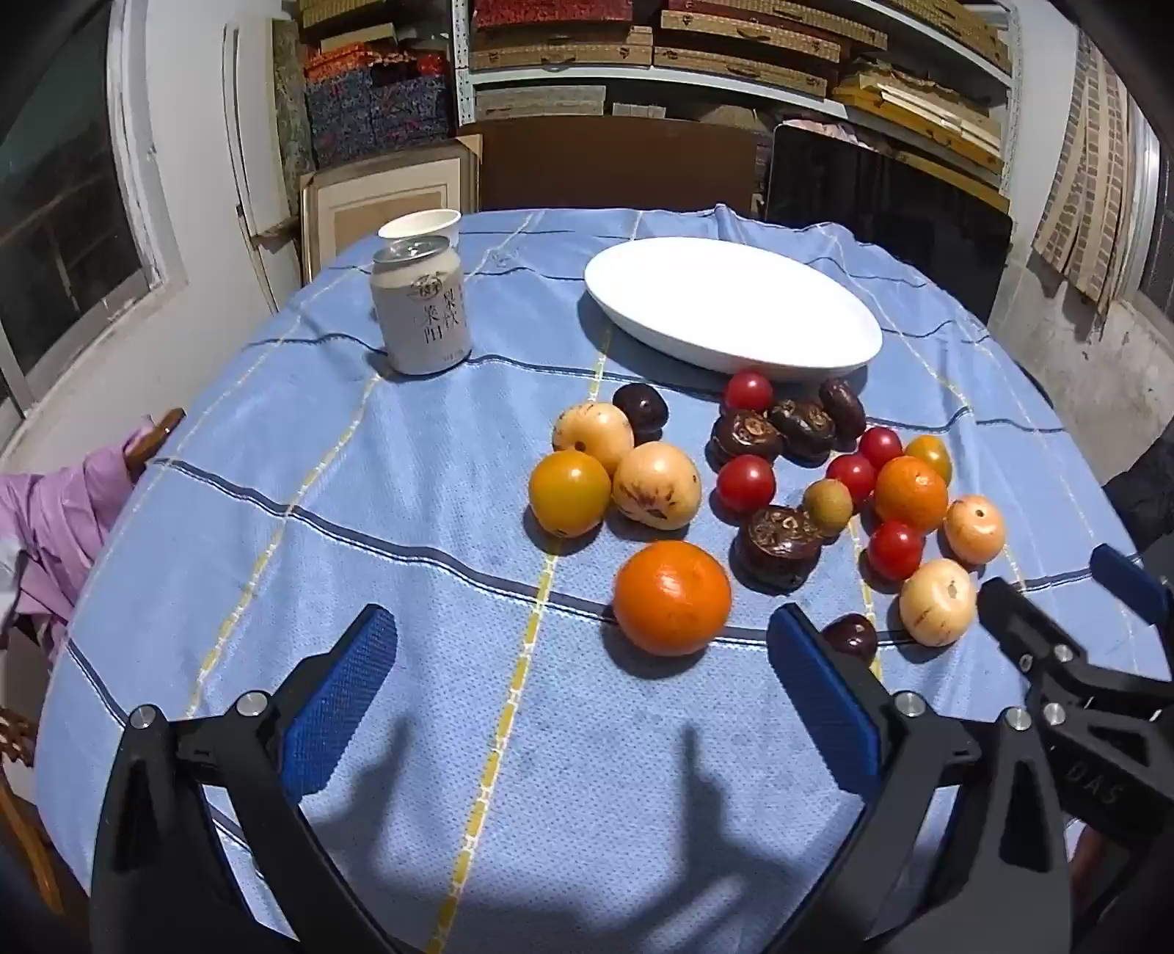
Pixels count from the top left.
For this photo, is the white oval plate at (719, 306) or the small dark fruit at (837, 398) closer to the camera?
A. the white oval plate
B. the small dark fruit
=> B
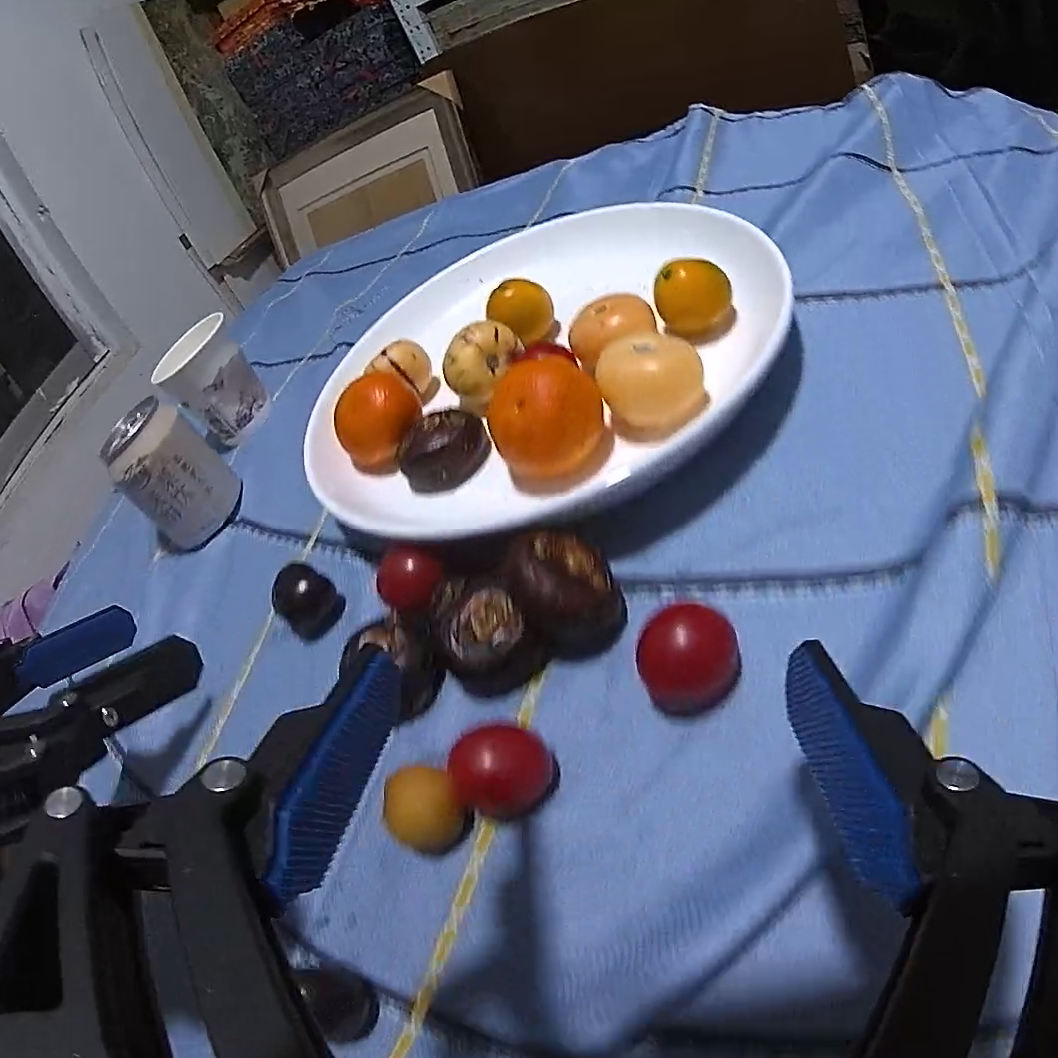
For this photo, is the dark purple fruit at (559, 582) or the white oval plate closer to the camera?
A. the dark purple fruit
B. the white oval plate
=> A
